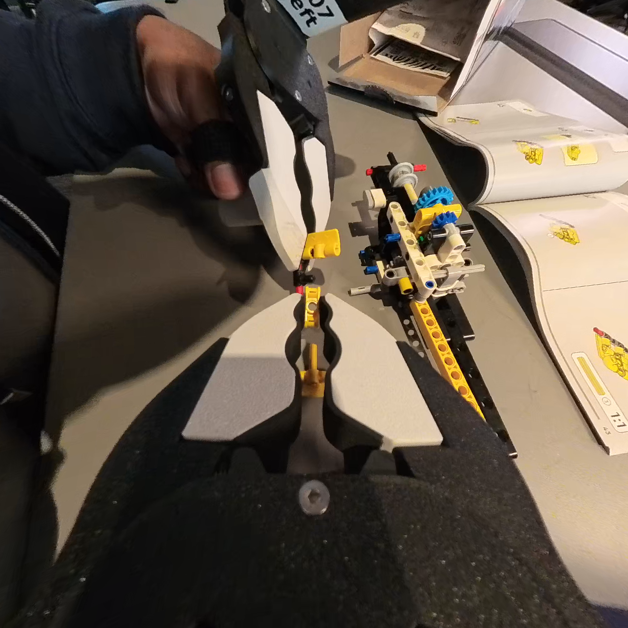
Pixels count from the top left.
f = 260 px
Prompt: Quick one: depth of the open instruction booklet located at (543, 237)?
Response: Roughly 18.7 cm.

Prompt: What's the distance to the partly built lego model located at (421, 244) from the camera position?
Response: It's roughly 16.0 cm from the lens.

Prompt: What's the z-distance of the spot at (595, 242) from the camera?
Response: That's 18.6 cm.

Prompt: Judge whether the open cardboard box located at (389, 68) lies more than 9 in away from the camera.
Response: Yes

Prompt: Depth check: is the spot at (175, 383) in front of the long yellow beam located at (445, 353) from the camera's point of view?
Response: Yes

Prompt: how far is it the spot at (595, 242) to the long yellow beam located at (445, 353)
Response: Approximately 15.1 cm.

